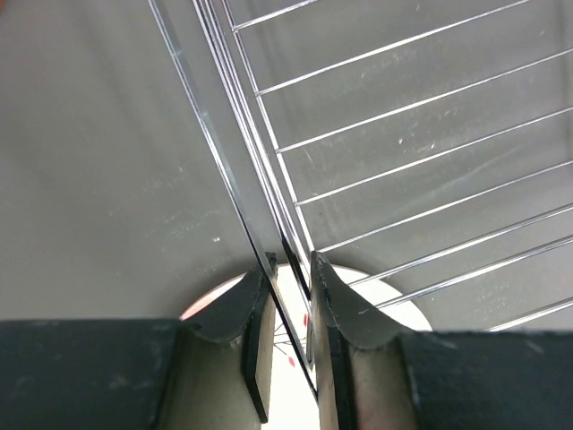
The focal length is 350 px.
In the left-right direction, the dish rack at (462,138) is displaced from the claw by 10.5 centimeters to the right.
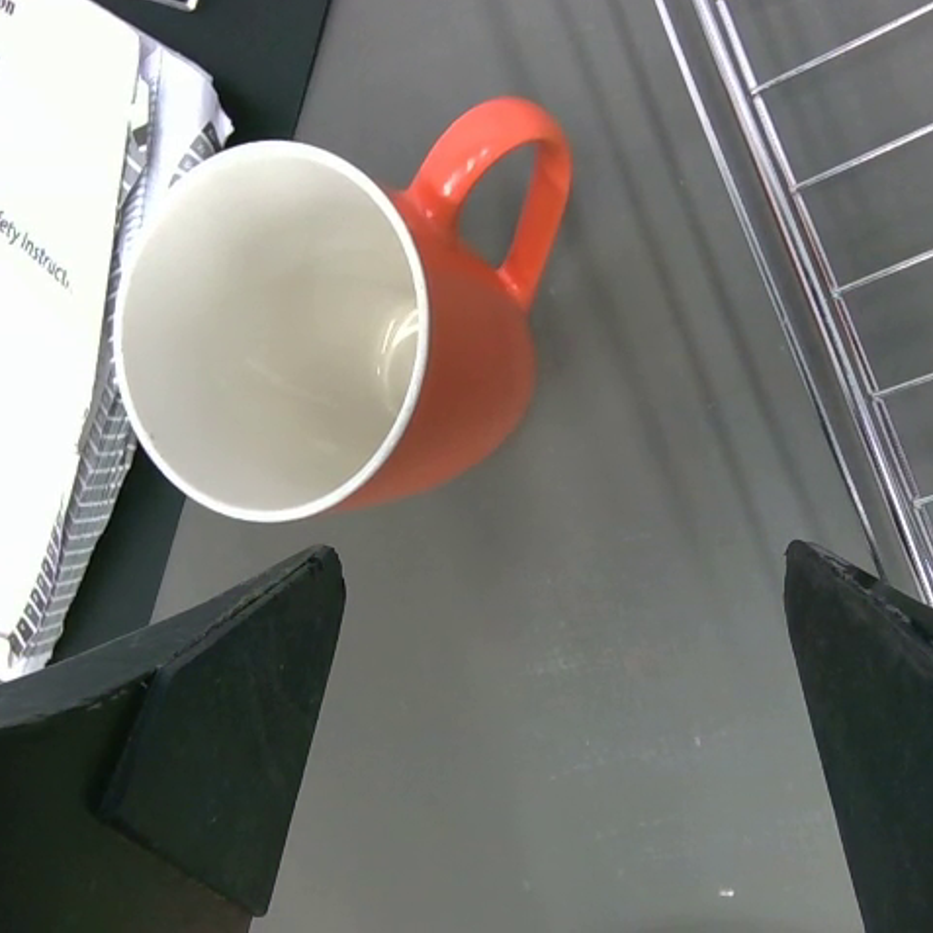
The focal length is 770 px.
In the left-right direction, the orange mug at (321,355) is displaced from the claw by 7.5 centimeters to the left.
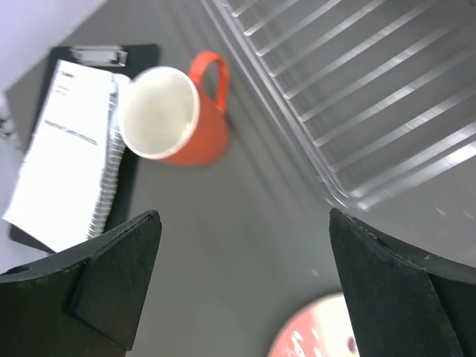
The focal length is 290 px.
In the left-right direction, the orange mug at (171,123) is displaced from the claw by 8.3 centimeters to the left.
